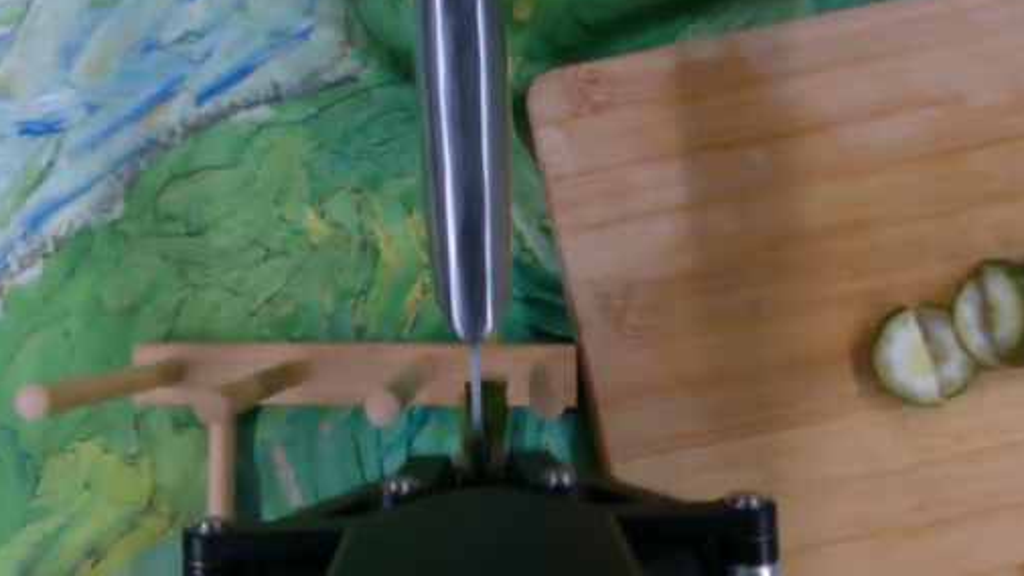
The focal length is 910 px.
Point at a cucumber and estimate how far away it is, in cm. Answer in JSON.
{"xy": [923, 364], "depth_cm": 30.9}
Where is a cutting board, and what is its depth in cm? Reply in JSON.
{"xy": [797, 163], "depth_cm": 32.1}
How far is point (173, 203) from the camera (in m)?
0.340
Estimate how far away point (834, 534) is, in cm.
31.2
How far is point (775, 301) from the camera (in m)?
0.318
